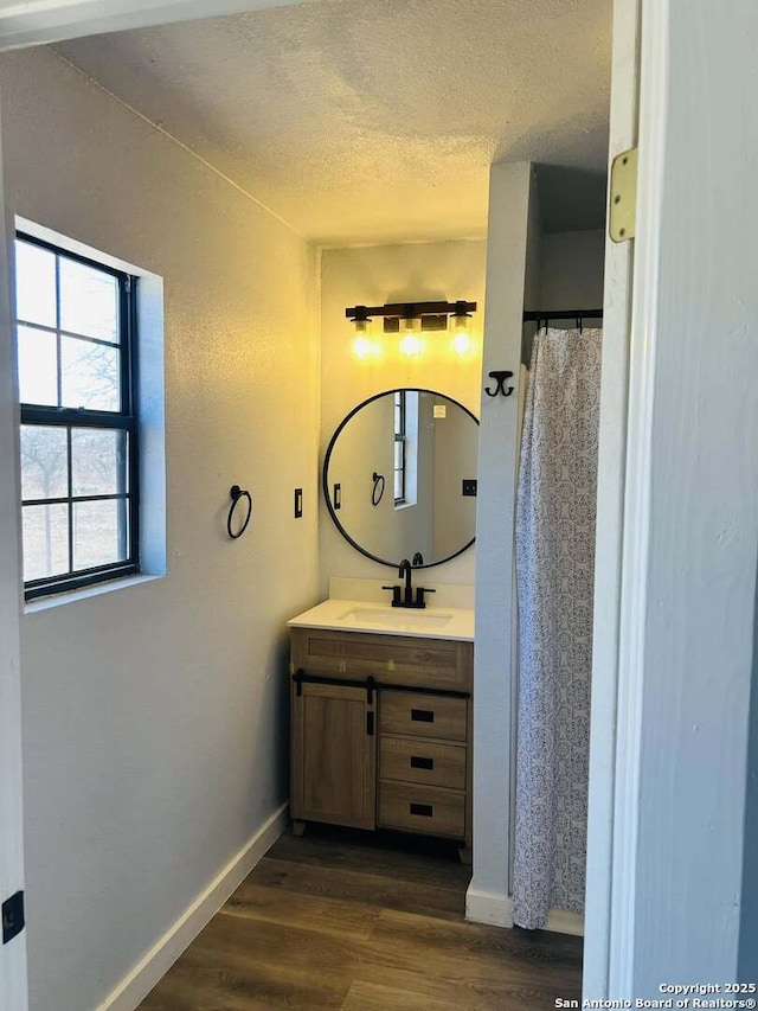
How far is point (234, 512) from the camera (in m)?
2.44
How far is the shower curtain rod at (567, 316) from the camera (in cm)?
230.9
